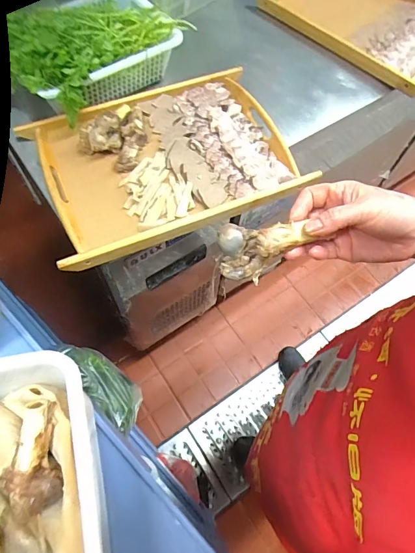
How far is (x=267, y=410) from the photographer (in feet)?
3.87

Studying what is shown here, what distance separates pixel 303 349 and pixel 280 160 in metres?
0.81

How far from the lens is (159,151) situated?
61.8 cm

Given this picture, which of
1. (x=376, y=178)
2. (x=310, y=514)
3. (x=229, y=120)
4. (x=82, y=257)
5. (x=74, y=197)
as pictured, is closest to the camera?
(x=310, y=514)

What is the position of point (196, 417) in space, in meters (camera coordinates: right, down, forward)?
(-0.033, 0.438, 1.168)

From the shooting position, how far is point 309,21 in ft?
2.47

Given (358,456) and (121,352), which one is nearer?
(358,456)

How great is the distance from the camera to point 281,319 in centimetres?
130.7

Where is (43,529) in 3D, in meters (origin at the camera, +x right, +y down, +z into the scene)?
(-0.138, 0.212, 0.314)

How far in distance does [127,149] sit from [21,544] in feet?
1.67

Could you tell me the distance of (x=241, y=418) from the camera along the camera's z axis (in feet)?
3.83

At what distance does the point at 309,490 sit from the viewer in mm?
393

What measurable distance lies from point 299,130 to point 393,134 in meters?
0.41

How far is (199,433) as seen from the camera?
1.15 meters

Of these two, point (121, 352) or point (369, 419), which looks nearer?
point (369, 419)

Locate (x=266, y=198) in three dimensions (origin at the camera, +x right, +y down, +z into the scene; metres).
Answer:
(0.090, -0.120, 0.575)

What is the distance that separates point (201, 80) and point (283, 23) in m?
0.28

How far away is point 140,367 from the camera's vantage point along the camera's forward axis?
1.20 m

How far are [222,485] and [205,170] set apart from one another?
913 millimetres

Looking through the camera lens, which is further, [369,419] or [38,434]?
[38,434]

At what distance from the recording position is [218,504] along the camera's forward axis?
105.9 cm

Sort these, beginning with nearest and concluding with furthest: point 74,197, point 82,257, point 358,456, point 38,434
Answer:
point 358,456
point 38,434
point 82,257
point 74,197

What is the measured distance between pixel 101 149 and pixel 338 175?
66.7 centimetres
